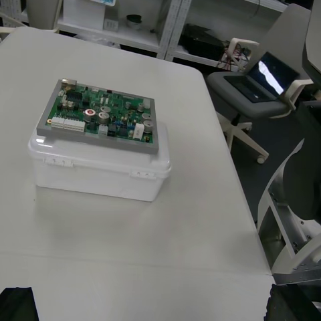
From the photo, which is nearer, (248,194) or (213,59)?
(248,194)

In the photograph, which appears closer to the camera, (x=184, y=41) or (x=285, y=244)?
(x=285, y=244)

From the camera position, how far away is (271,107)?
5.779ft

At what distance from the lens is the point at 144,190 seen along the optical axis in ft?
1.684

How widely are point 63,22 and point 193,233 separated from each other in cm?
277.5

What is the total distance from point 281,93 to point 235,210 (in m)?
1.534

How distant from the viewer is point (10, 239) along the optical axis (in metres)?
0.419

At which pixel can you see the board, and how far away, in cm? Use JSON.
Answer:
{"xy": [100, 115], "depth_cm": 45.4}

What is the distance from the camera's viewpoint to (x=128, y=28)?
297.9cm

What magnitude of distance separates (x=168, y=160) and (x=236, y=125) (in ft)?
5.280

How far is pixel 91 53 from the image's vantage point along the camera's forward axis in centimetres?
102.6

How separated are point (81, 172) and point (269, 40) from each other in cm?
189.1

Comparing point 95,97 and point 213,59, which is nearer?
point 95,97

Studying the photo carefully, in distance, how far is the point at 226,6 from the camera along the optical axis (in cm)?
297.1

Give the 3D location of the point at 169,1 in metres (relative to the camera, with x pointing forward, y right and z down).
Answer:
(2.643, 0.088, -1.553)

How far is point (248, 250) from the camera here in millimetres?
536

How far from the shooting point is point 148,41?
2884mm

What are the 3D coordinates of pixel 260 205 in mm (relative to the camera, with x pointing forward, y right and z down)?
(578, 222, 101)
